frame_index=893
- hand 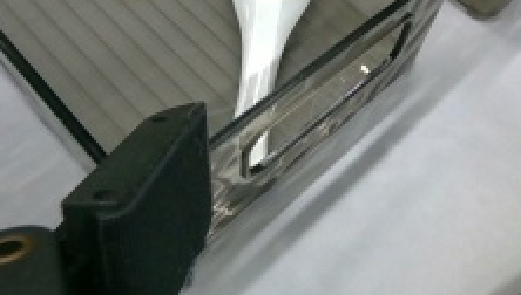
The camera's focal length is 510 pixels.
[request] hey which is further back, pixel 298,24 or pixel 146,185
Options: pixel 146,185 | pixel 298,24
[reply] pixel 298,24
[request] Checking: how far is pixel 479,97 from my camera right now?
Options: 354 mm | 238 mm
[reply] 238 mm
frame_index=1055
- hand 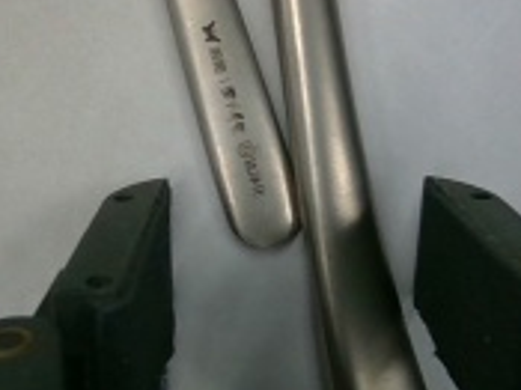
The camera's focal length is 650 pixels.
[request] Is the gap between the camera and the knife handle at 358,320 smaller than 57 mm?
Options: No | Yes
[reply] No
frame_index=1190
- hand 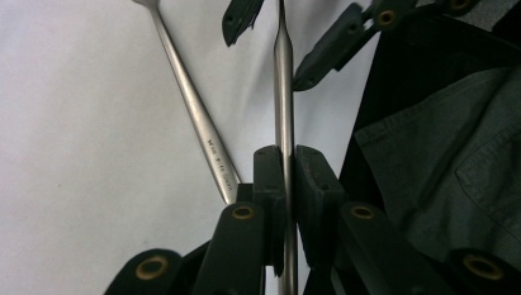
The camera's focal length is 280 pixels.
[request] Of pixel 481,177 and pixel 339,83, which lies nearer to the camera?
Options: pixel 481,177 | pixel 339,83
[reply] pixel 339,83
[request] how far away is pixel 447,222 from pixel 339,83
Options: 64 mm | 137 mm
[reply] 137 mm
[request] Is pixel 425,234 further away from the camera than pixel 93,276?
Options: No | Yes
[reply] Yes
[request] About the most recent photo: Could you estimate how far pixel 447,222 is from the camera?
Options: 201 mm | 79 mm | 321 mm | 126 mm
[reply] 201 mm
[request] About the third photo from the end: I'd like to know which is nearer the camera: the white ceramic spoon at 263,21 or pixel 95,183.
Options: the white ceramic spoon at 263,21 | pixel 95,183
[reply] pixel 95,183
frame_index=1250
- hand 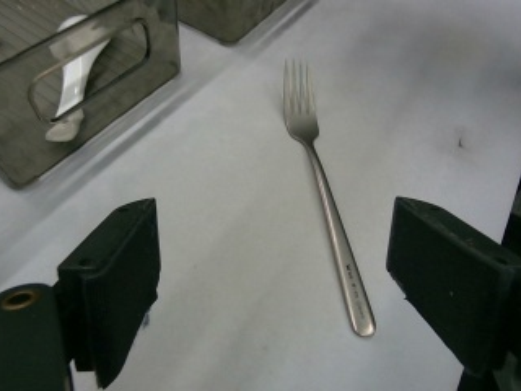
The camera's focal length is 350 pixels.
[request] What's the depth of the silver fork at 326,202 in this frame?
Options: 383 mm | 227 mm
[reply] 227 mm
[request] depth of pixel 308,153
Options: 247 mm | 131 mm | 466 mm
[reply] 247 mm
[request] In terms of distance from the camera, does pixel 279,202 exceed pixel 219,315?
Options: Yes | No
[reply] Yes
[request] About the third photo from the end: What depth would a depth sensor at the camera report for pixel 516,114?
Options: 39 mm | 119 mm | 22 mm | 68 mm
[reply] 119 mm
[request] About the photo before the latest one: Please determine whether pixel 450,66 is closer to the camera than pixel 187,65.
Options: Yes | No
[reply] No
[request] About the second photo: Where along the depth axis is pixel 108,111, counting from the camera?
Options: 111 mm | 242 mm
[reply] 111 mm
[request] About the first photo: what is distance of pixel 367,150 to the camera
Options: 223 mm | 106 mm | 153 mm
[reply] 223 mm
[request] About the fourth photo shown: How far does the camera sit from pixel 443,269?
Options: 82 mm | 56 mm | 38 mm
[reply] 82 mm
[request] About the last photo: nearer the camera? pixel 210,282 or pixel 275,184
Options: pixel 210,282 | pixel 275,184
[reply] pixel 210,282
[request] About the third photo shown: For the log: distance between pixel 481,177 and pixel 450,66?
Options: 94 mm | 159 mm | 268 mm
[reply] 94 mm
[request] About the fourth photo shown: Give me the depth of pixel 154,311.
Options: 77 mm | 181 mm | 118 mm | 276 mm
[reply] 181 mm
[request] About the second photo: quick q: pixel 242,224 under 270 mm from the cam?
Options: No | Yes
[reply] Yes
